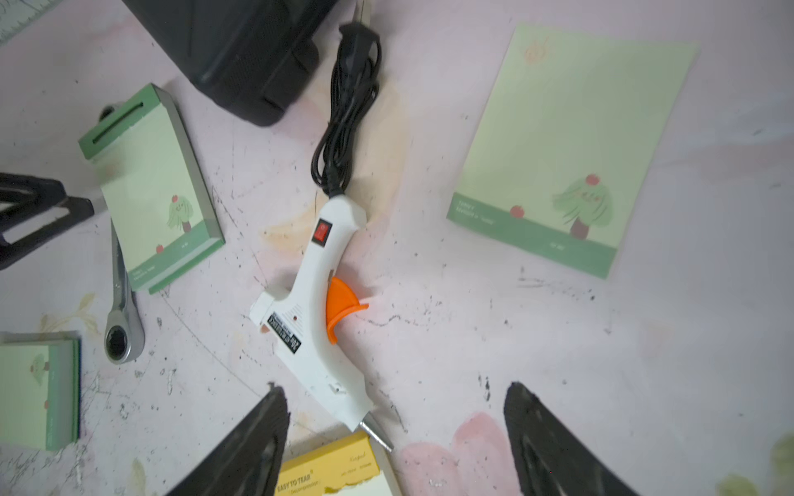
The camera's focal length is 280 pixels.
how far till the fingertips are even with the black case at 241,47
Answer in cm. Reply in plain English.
Roughly 13.0 centimetres ahead of the tips.
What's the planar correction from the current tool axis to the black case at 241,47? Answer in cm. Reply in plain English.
Shift 9.1 centimetres left and 11.1 centimetres up.
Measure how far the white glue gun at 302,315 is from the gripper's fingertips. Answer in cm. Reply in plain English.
I estimate 10.2 centimetres.
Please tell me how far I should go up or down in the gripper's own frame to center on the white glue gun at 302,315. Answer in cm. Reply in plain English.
Shift 3.0 centimetres down.
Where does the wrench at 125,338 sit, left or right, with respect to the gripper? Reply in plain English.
My answer: left.
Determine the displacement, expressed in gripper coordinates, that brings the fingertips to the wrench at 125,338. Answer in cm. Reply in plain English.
Go 24.3 centimetres left, 9.6 centimetres down and 12.4 centimetres forward.
